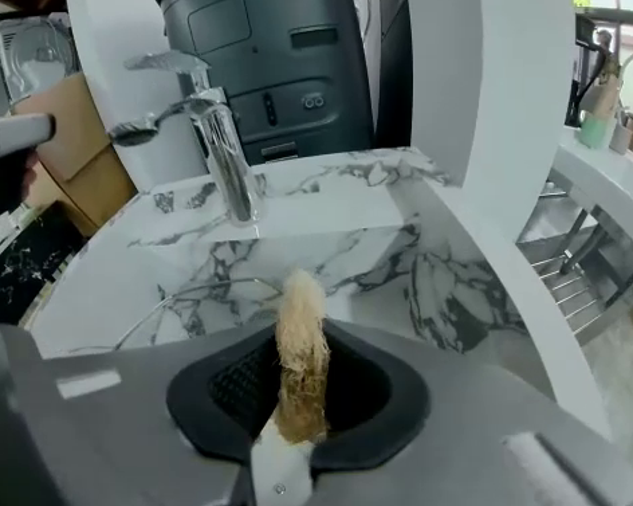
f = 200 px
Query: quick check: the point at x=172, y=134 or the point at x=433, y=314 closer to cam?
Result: The point at x=433, y=314
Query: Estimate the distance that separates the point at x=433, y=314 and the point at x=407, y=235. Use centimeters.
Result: Around 8.5cm
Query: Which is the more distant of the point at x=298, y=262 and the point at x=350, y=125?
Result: The point at x=350, y=125
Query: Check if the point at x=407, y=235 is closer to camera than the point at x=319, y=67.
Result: Yes
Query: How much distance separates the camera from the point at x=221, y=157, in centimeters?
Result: Around 17.0cm
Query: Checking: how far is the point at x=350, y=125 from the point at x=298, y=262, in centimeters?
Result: Around 45.5cm
